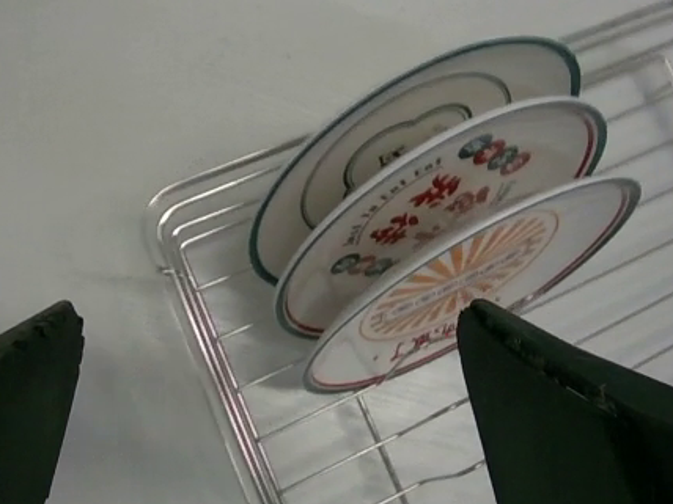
Q: to line up with the dish rack at (x=368, y=489), should the gripper go left or right? Answer in JSON.
A: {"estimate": "right"}
Q: Would a 2.6 in forward shift leave the gripper's fingertips short of the dish rack at (x=368, y=489)? Answer in JSON.
A: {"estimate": false}
